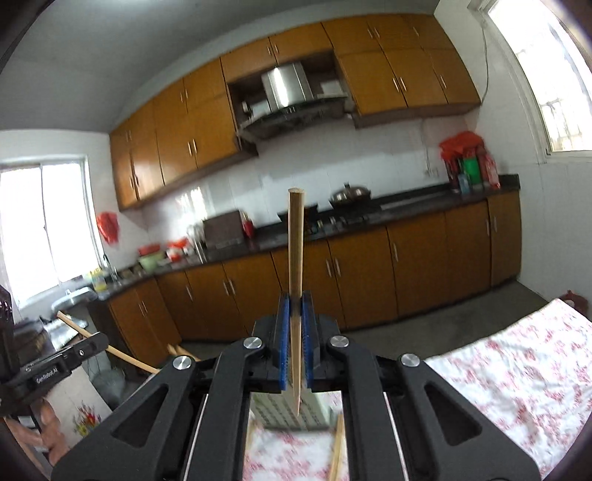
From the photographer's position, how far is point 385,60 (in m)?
1.218

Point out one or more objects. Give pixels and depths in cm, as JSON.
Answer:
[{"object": "pale green slotted utensil holder", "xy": [289, 414], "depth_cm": 29.2}]

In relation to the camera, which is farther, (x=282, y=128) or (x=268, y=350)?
(x=282, y=128)

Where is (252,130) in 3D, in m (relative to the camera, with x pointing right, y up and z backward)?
(-0.312, 0.806, -1.515)

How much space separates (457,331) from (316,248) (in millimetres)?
1072

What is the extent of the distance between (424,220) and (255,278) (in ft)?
3.849

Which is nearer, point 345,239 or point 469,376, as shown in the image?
point 469,376

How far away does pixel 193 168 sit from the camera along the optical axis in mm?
1669

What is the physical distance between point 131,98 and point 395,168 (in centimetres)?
280.9

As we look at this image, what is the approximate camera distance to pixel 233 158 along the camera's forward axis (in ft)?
5.721

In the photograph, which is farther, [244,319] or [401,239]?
[244,319]

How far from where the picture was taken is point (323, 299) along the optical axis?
4.857ft

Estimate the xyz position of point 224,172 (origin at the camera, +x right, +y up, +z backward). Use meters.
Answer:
(-0.668, 0.635, -2.020)

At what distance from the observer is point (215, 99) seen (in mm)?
1507

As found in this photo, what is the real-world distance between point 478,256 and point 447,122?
123.0cm

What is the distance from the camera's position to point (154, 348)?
147.3 cm

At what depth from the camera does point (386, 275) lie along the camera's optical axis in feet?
4.491

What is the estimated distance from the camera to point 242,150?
5.246 feet
